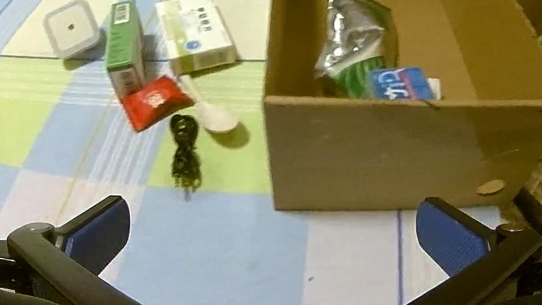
Is the red sachet less than 0.05 m wide?
Yes
What should the robot do to move the red sachet at (161,98) to where the spoon at (214,119) is? Give the distances along the camera's left/right, up/down and forward/back. (Unit: metres) Count left and down and forward as positive.
(-0.056, 0.021, -0.014)
